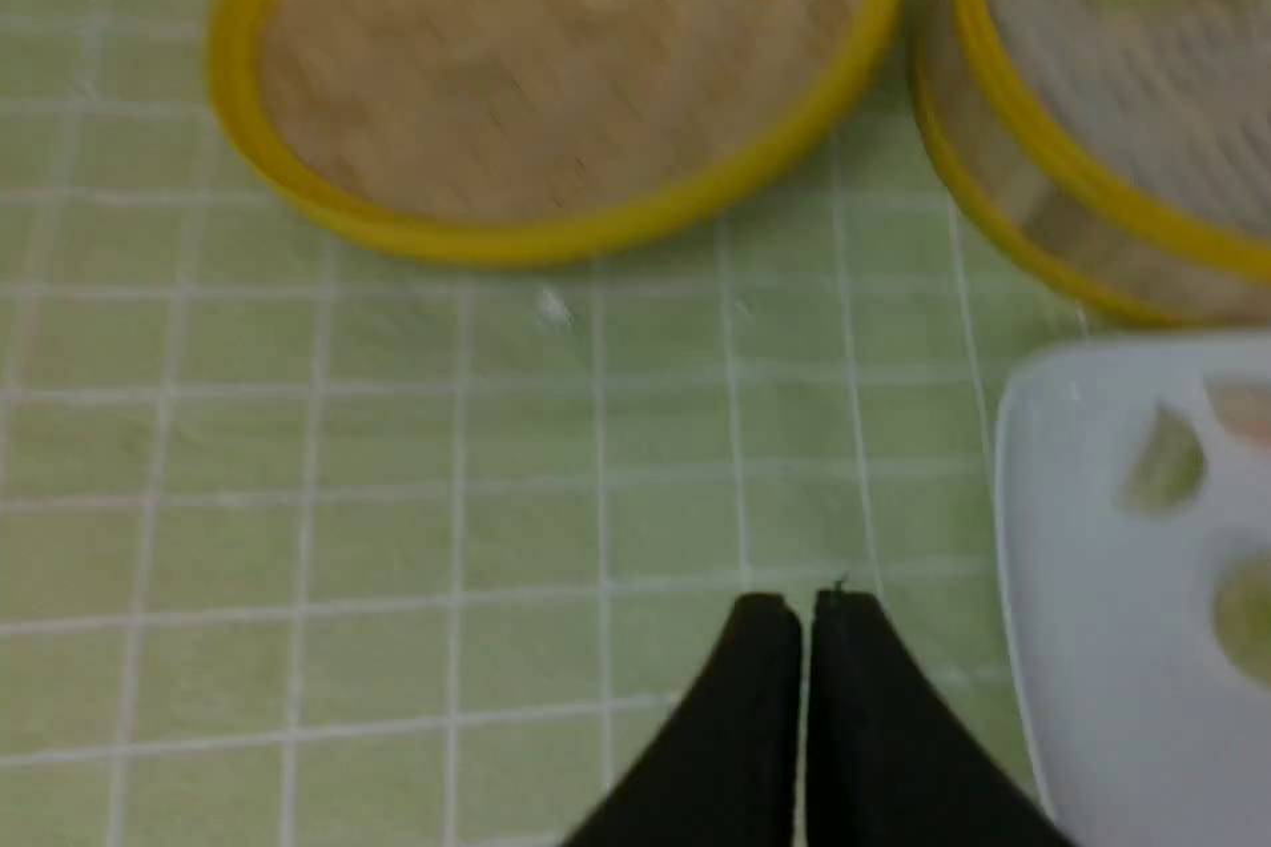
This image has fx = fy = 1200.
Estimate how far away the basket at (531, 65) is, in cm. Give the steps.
Physical span ≈ 24.2 cm
Edges: (209, 77), (871, 77)
Span in the image = 871 - 209 = 662 px
Distance from the camera = focal length · physical span / span in the image = 1200 · 24.2 / 662 = 43.9 cm
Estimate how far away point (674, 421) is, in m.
0.43
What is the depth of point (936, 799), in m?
0.08
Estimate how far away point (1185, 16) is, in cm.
51.5
